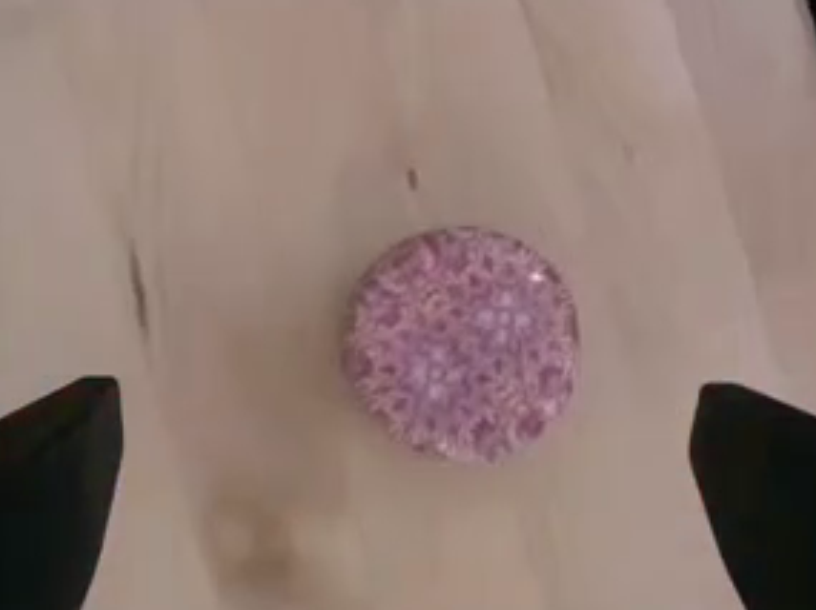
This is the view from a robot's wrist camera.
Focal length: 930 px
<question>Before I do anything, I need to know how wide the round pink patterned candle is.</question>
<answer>6.1 cm</answer>
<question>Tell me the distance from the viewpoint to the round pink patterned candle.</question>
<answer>24.7 cm</answer>
